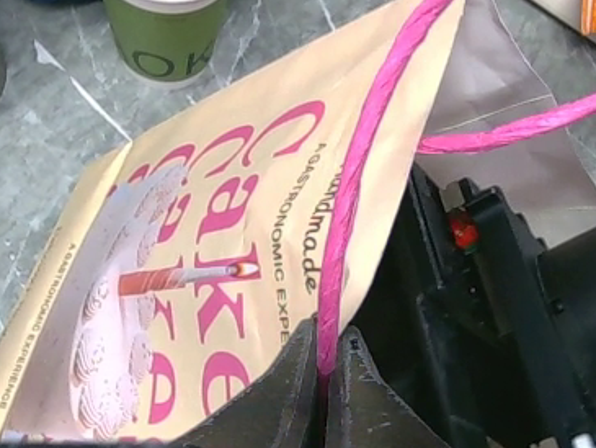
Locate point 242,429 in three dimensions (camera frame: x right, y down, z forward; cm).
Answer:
(-0.7, 2.7, 8.5)

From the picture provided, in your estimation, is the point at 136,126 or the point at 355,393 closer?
the point at 355,393

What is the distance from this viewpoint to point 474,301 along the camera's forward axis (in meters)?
0.177

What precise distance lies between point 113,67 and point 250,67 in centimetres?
9.7

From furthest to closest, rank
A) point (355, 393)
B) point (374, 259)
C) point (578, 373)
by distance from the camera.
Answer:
point (578, 373) > point (374, 259) > point (355, 393)

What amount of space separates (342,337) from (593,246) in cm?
8.6

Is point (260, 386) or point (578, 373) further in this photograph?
point (578, 373)

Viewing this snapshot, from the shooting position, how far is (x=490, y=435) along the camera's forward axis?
0.518 feet

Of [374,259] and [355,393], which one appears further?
[374,259]

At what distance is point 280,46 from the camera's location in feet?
1.649

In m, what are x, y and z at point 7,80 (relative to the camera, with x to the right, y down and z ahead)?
(-0.192, -0.094, 0.448)

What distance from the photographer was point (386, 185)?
152 millimetres

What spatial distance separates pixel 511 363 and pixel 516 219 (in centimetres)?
4.4

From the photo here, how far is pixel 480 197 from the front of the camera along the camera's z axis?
186 mm

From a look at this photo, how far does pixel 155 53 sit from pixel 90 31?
0.264 ft

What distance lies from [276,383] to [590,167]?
0.488 m

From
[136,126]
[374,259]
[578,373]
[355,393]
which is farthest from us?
[136,126]

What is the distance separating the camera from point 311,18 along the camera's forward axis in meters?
0.518

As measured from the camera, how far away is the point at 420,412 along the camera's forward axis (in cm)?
14.9

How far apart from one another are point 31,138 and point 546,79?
0.408 meters

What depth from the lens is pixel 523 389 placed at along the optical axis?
0.167 m

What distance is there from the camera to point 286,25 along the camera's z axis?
51.0 cm

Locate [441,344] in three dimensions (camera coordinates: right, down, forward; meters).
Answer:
(0.036, 0.030, 0.156)
